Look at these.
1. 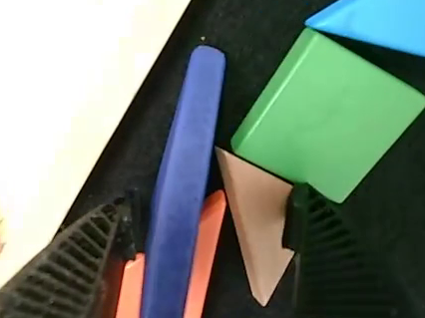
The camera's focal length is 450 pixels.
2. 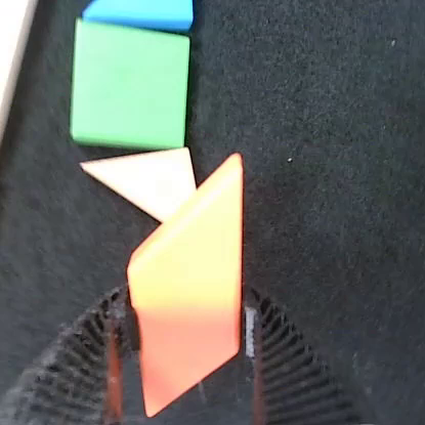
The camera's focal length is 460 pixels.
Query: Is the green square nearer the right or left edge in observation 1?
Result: Right
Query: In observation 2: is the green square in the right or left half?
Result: Left
